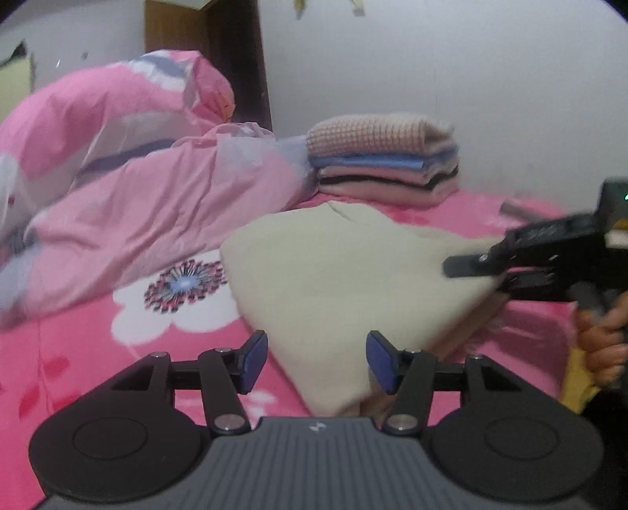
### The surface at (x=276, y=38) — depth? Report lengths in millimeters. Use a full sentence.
The surface at (x=276, y=38) has a depth from the camera of 1605 mm.

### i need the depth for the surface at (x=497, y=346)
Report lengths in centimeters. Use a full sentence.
The surface at (x=497, y=346) is at a depth of 22.9 cm.

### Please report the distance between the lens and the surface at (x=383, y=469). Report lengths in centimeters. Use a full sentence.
Relative to the camera, the surface at (x=383, y=469) sits at a depth of 4.5 cm.

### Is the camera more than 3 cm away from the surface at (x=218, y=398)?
Yes.

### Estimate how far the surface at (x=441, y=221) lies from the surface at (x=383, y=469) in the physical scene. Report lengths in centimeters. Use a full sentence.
In the real scene, the surface at (x=383, y=469) and the surface at (x=441, y=221) are separated by 51.5 cm, point to point.

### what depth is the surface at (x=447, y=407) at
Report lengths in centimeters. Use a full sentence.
The distance between the lens and the surface at (x=447, y=407) is 17.9 cm.

